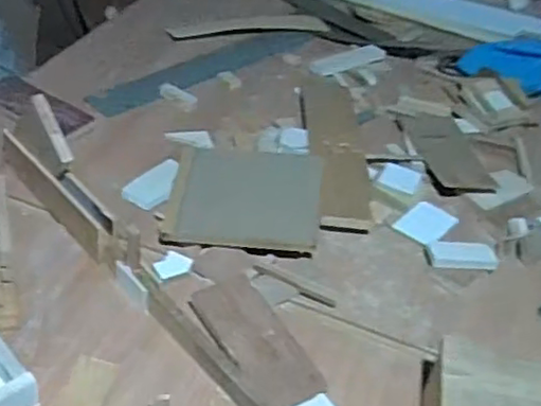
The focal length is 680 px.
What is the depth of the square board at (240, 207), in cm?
114.0
